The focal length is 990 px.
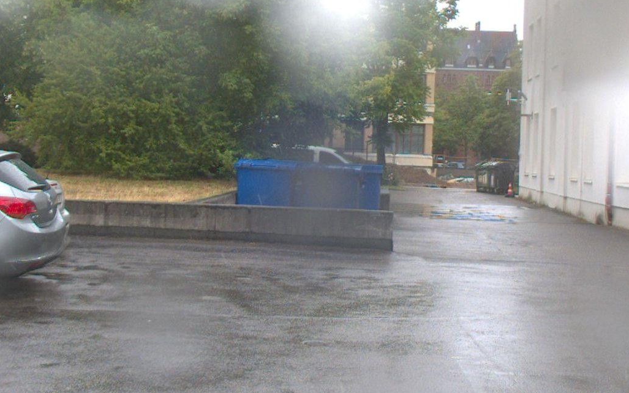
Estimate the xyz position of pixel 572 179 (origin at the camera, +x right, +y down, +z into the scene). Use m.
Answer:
(7.98, -0.51, 30.67)

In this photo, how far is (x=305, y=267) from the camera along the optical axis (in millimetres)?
13742

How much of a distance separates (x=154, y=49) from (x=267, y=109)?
3.11 m

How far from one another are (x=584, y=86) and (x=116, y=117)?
12.3m

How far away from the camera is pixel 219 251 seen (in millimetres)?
14388

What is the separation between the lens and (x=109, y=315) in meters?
9.23

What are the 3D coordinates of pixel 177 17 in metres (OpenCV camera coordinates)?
(-3.72, -4.63, 26.61)

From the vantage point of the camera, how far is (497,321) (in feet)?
31.6

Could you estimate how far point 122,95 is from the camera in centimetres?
2338

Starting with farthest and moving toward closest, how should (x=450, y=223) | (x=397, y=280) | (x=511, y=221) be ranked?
(x=511, y=221) > (x=450, y=223) > (x=397, y=280)

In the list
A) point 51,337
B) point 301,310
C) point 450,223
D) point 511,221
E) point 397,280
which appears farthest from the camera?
point 511,221

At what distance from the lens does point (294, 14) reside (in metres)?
24.2

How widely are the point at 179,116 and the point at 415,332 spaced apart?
16.2m

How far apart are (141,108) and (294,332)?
49.1 ft

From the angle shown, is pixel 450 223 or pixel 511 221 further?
pixel 511 221

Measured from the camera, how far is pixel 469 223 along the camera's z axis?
24.9 metres

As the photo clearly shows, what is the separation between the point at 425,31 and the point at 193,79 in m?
30.4

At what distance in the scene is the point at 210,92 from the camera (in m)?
25.0

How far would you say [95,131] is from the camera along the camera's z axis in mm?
23715

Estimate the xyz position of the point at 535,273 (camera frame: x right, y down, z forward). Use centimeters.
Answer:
(297, 99, 1342)

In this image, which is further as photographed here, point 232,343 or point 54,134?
point 54,134

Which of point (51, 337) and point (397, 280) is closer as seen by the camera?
point (51, 337)

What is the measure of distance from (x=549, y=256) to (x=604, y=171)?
11.0 metres
